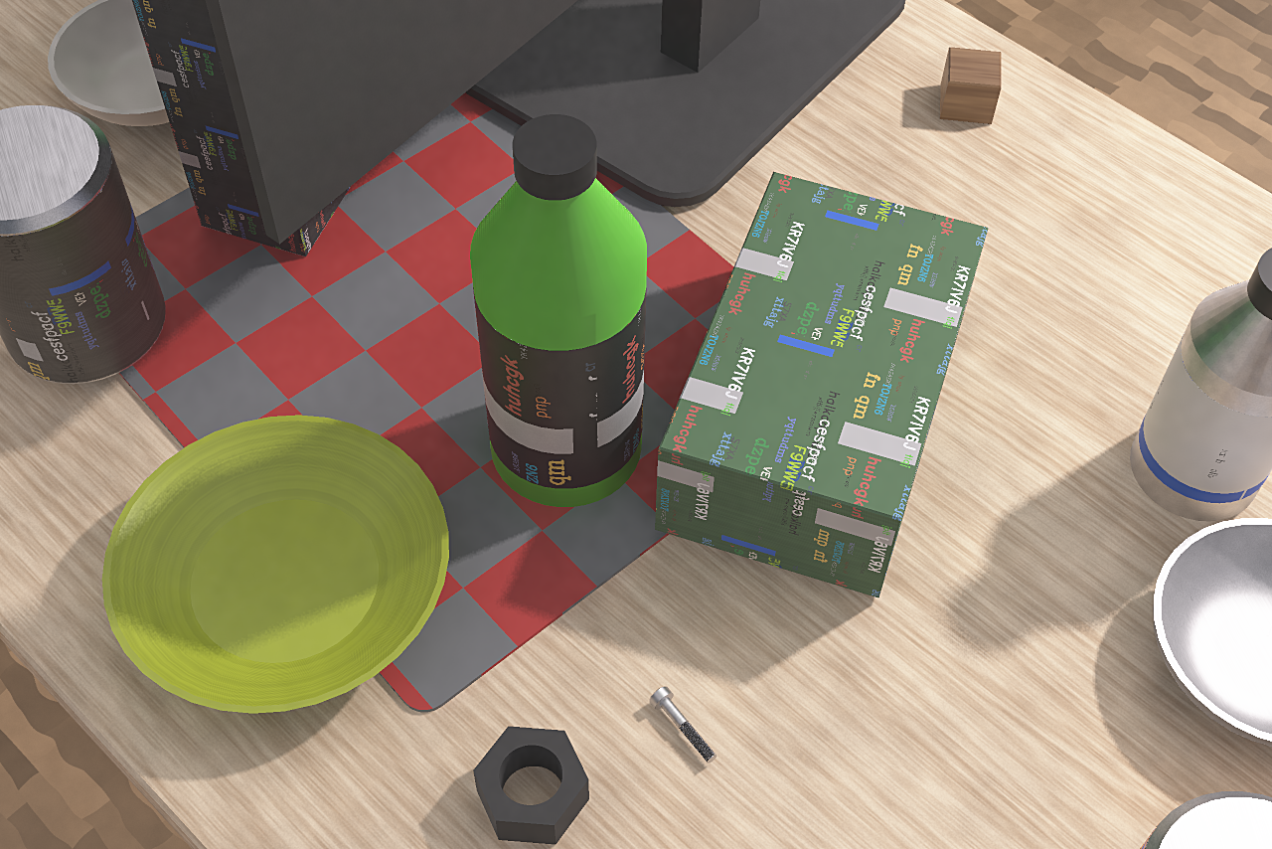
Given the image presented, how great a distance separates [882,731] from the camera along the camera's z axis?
25.64 inches

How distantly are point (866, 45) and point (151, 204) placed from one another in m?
0.385

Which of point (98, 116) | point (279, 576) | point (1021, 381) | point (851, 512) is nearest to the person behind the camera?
point (851, 512)

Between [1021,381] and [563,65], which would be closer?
[1021,381]

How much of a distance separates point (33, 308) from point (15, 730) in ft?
2.780

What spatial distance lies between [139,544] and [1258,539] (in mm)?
470

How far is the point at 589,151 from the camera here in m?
0.571

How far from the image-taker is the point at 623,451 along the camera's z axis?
0.693 m

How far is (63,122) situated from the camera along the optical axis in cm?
68.5

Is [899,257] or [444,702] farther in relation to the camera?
[899,257]

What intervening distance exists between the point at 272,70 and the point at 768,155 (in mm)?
302

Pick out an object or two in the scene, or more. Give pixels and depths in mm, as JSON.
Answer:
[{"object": "box", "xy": [818, 383], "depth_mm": 669}, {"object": "nut", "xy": [518, 757], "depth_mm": 630}]

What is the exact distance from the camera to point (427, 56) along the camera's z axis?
69.2cm

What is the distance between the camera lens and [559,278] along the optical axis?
0.593m

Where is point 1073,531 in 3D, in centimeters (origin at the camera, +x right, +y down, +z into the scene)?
(19.2, 4.7, 70.7)

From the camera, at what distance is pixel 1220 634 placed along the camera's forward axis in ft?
2.210

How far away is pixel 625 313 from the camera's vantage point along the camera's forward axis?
616mm

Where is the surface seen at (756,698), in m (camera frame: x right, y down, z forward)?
(0.049, 0.112, 0.659)
